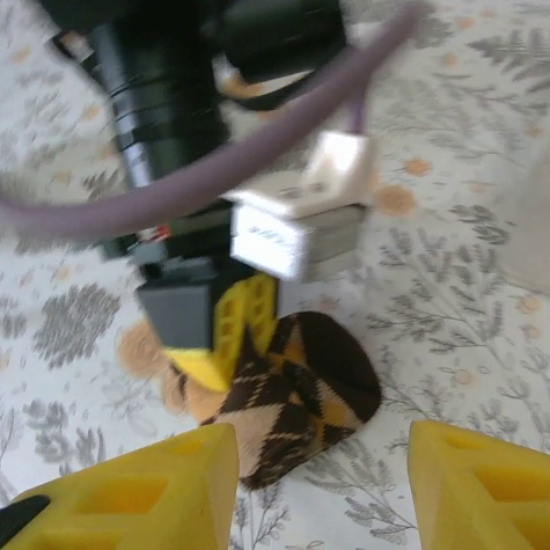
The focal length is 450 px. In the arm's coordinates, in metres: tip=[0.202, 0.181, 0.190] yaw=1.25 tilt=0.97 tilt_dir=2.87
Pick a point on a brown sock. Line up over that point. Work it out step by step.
Brown sock: pixel (297, 400)
Spot straight below the gripper: (344, 501)
Error right in the picture: about -0.021 m
Error up in the picture: about 0.046 m
Picture right, in the arm's axes = (cos(yaw), sin(yaw)) = (cos(1.25), sin(1.25)) = (0.315, 0.949)
Picture up, in the arm's axes = (-sin(yaw), cos(yaw)) = (-0.949, 0.315)
Move = error right * picture right + error up * picture up = -0.021 * (0.315, 0.949) + 0.046 * (-0.949, 0.315) = (-0.050, -0.005) m
Goal = tip + move = (0.202, 0.181) + (-0.050, -0.005) = (0.152, 0.176) m
Length of the move = sqrt((-0.050)^2 + (-0.005)^2) = 0.050 m
Lined up already (within 0.02 m)? 0.050 >= 0.02, so no
